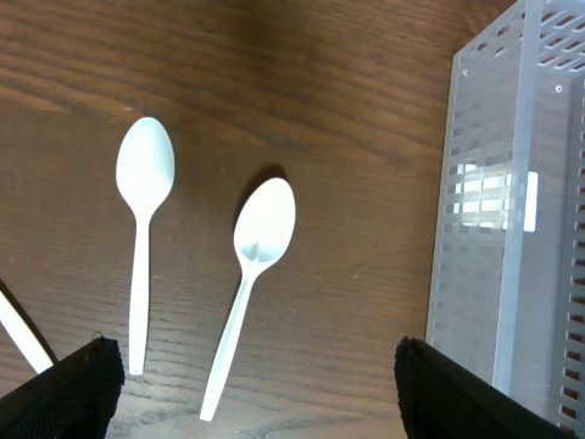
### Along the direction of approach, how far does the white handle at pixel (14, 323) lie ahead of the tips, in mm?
I'd say 125 mm.

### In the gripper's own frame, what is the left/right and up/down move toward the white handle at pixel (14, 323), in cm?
Aligning the claw with the white handle at pixel (14, 323) in the gripper's own frame takes 15.2 cm left and 9.7 cm down.

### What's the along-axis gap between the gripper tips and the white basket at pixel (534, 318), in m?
Approximately 0.167 m.

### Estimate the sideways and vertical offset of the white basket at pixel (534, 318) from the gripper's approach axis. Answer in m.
In the gripper frame, pointing the fingers straight at the white basket at pixel (534, 318) calls for a shift of 0.215 m right and 0.128 m down.

